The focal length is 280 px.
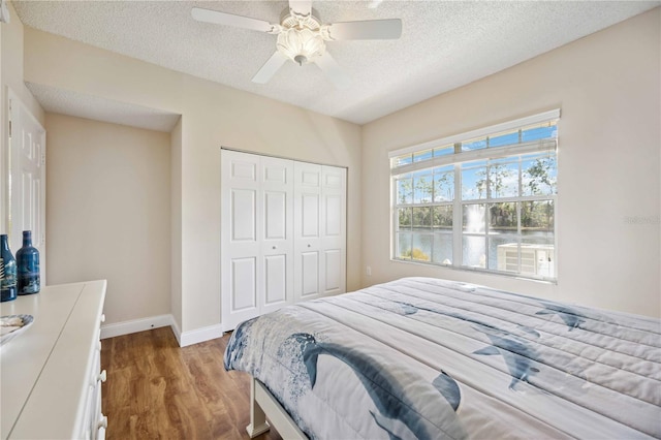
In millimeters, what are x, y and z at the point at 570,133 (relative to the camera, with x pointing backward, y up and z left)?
(-2301, 712, -1984)

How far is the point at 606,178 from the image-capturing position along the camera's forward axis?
2.13 metres

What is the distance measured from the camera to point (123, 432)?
1596 mm

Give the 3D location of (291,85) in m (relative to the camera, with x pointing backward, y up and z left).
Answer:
(-2.93, 1.42, 0.41)

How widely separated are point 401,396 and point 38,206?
3.03 m

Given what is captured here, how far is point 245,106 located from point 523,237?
10.2 ft

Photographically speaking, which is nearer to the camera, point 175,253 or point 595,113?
point 595,113

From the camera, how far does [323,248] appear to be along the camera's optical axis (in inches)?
148

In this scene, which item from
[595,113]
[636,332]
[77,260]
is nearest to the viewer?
[636,332]

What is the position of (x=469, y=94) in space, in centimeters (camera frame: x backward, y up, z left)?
(-292, 132, -146)

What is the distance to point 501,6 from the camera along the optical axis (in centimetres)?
187

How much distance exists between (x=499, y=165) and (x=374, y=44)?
1686 mm

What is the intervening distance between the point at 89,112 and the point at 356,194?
3.10 metres

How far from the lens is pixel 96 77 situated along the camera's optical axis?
2.29 m

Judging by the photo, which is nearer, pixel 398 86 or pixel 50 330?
pixel 50 330

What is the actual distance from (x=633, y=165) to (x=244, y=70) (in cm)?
324

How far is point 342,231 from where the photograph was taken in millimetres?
3977

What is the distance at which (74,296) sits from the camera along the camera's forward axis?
132 centimetres

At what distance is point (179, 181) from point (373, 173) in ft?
8.08

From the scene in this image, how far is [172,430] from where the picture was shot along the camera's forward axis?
5.30 ft

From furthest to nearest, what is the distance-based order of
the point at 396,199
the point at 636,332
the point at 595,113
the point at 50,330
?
1. the point at 396,199
2. the point at 595,113
3. the point at 636,332
4. the point at 50,330

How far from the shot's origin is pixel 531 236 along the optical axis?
2.58 m
